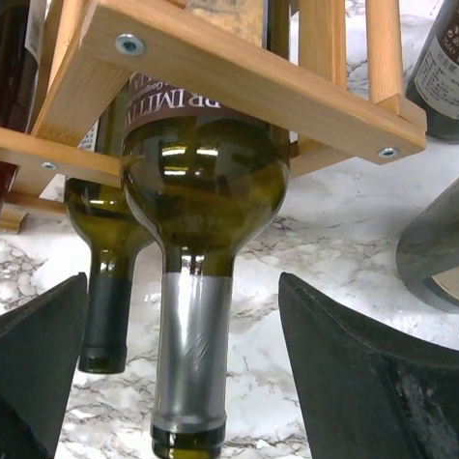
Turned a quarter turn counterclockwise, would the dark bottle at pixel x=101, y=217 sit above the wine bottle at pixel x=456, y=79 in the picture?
No.

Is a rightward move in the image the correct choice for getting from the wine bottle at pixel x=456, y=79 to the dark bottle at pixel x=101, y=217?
No.

